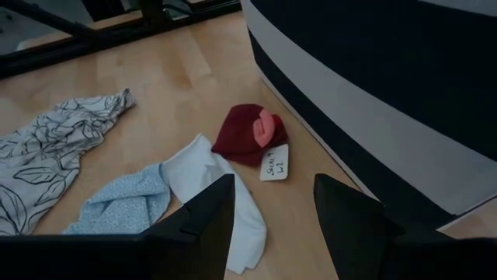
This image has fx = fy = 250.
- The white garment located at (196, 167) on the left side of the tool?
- Yes
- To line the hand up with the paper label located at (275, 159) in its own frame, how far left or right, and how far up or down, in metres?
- 0.021m right, 0.082m down
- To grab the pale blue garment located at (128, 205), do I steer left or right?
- Left
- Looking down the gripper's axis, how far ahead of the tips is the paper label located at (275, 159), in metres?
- 0.202m
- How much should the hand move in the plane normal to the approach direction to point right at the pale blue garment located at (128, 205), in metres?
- 0.154m left, 0.118m down
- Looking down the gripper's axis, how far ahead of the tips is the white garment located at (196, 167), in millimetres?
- 205mm
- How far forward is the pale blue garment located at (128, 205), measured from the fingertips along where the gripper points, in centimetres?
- 15.3cm
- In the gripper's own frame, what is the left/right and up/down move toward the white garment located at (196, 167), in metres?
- 0.083m left, 0.095m down
